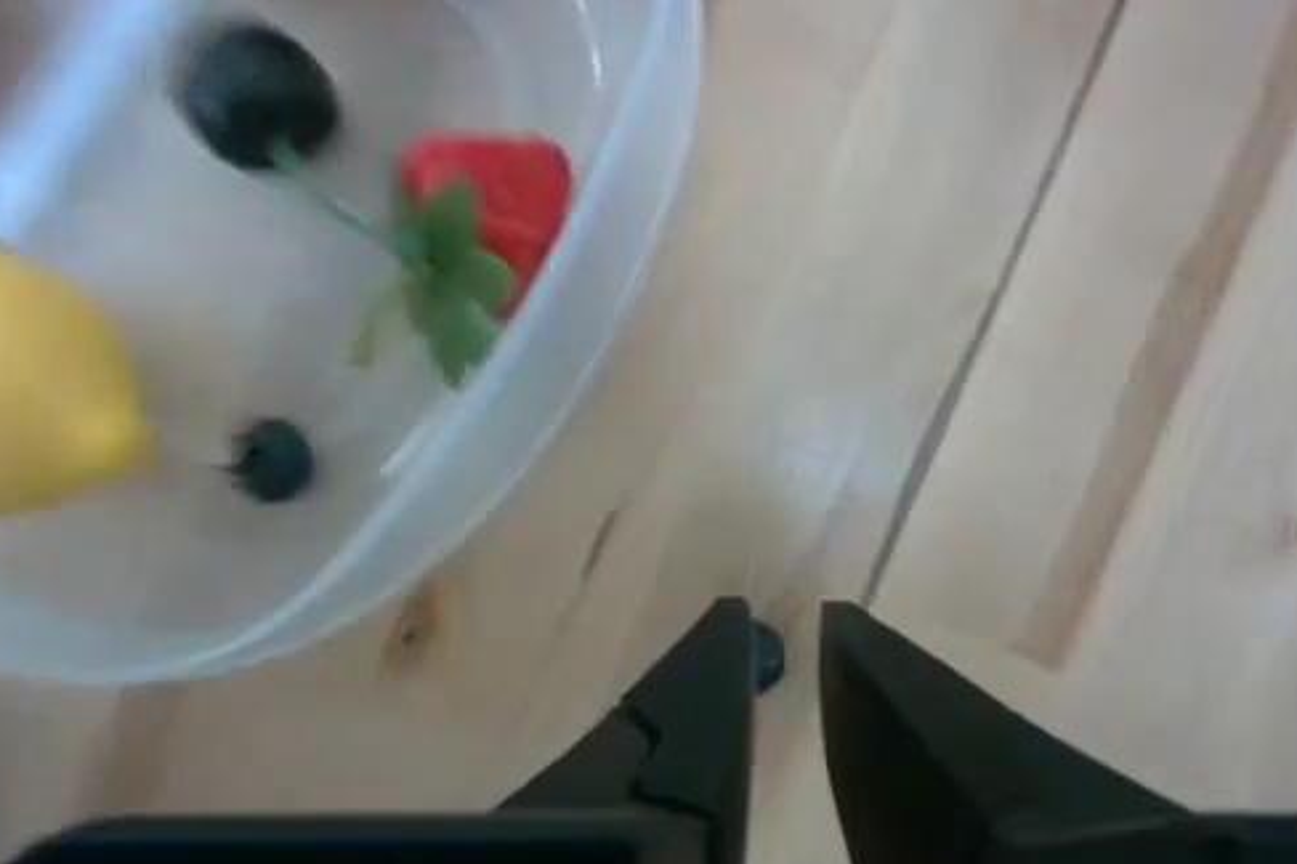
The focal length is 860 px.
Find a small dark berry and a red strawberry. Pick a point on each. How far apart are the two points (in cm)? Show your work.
Small dark berry: at (269, 466), depth ≈ 19.1 cm
Red strawberry: at (519, 171), depth ≈ 17.5 cm
Offset in the image plane ≈ 8.4 cm
Depth offset = 19.1 − 17.5 = 1.6 cm
Straight-line distance = √(offset in the image plane² + depth offset²) = √(8.4² + 1.6²) = 8.6 cm
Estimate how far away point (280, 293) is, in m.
0.193
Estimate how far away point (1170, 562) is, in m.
0.212
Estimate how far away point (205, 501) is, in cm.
19.4
